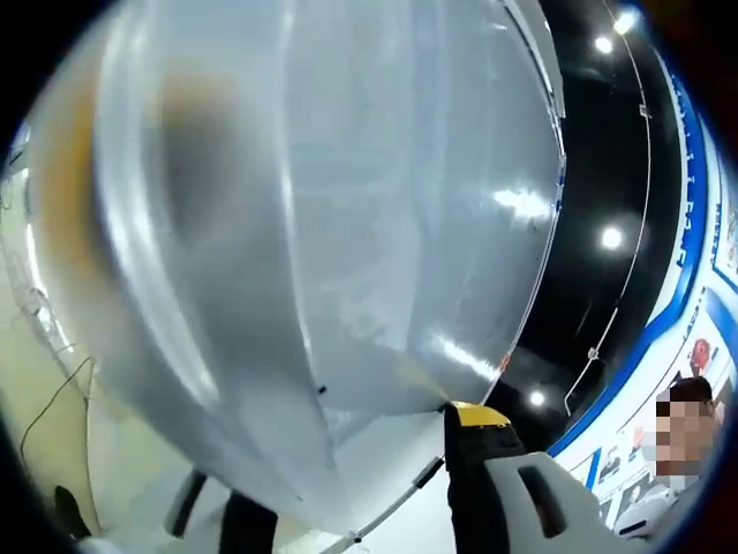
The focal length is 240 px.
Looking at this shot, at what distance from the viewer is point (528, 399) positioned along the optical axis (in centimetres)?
172.0

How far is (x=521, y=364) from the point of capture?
180.3cm

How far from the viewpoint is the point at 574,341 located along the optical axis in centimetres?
145.1

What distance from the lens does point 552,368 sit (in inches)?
62.49

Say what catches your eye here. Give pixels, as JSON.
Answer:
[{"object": "whiteboard", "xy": [323, 231]}]

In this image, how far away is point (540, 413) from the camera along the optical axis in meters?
1.61

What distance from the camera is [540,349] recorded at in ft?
5.53

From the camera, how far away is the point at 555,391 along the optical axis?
1.54 m

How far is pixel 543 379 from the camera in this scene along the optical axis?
1.64 meters
